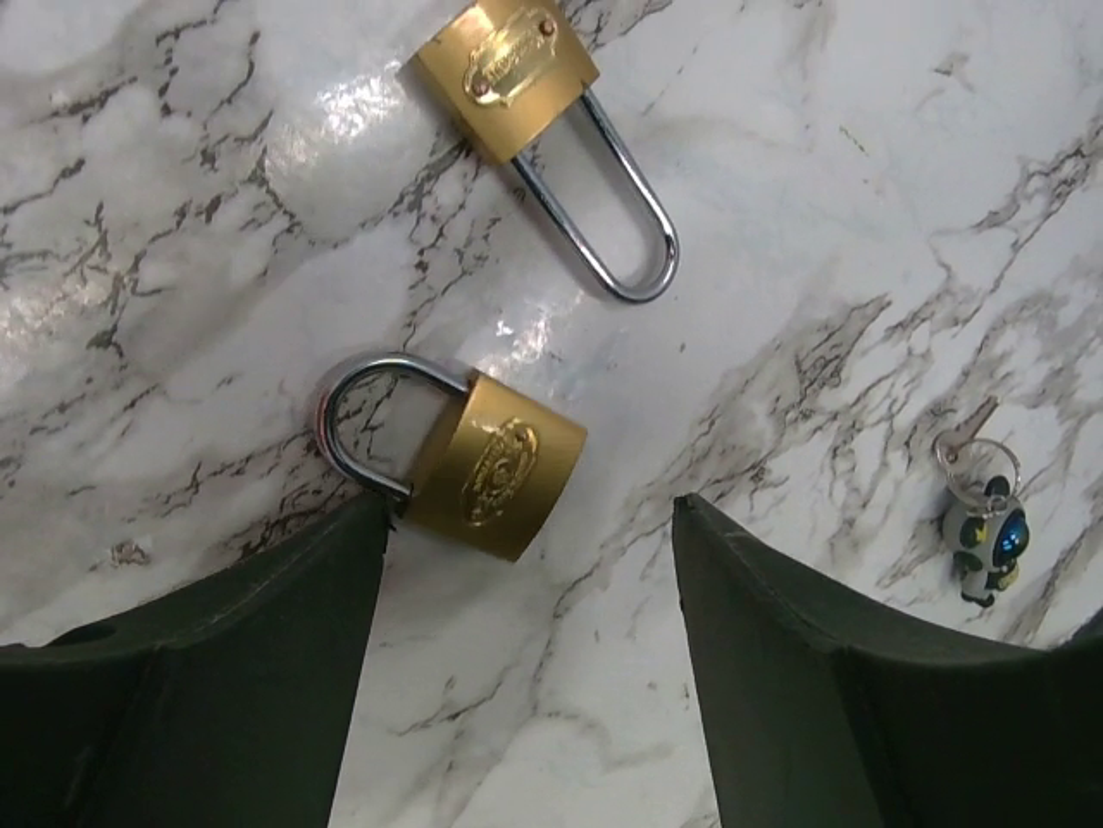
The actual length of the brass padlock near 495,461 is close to 6 cm.
